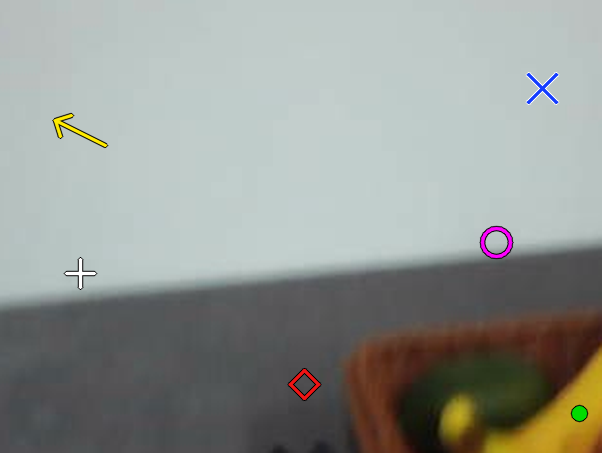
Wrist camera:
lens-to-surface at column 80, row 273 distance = 75 centimetres.
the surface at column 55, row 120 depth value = 71 centimetres.
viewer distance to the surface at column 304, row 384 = 58 centimetres.
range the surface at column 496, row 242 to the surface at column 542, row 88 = 14 centimetres.
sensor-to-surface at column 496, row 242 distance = 78 centimetres.
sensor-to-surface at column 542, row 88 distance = 74 centimetres.
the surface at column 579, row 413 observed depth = 41 centimetres.
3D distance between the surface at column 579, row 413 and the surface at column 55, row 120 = 47 centimetres.
